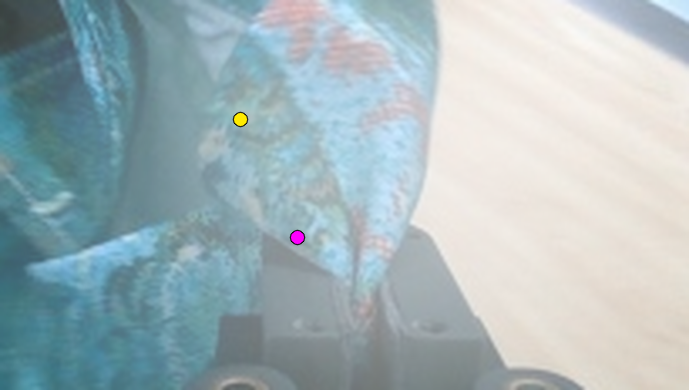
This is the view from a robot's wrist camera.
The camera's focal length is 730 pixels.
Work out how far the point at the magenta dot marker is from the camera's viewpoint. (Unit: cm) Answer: Maybe 9.7 cm.
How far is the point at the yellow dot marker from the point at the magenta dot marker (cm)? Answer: approx 2.1 cm
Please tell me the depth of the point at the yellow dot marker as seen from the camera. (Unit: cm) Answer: Maybe 10.6 cm.
